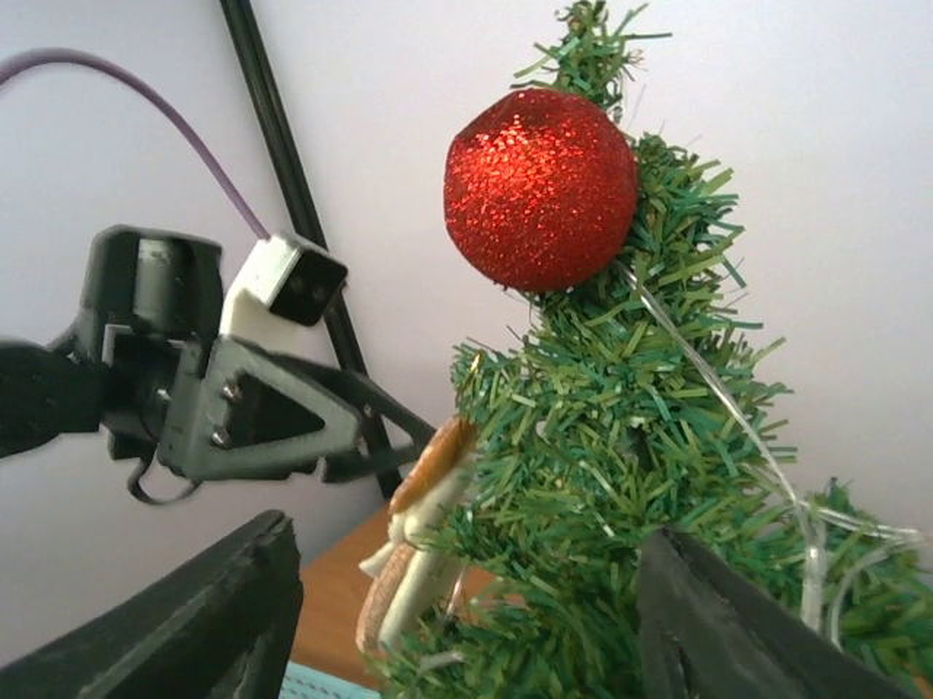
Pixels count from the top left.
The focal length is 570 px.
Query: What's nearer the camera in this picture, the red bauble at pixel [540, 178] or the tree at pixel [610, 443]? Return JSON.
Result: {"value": "red bauble"}
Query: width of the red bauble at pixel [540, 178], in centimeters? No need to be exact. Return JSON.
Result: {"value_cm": 4}
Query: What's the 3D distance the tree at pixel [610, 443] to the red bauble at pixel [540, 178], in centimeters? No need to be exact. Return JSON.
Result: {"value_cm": 9}
